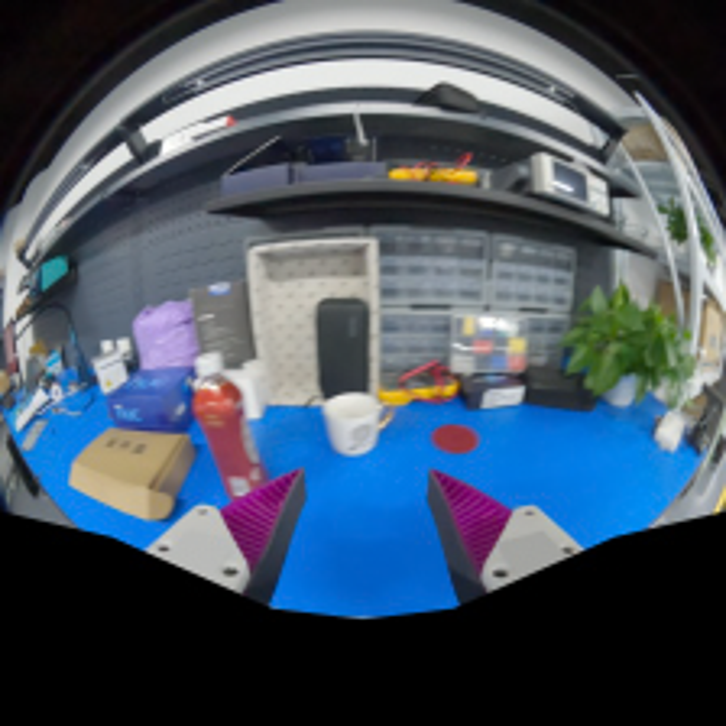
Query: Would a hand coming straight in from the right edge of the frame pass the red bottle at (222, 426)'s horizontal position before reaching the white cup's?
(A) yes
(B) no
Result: B
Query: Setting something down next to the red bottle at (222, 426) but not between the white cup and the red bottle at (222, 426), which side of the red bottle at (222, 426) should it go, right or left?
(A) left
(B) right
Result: A
